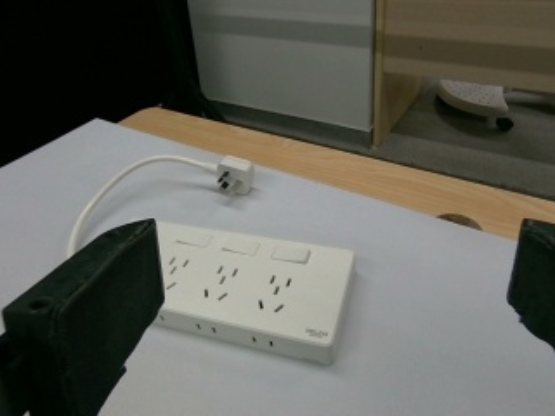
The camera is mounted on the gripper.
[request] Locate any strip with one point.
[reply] 255,290
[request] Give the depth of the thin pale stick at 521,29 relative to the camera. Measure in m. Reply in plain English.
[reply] This photo doesn't show any thin pale stick.
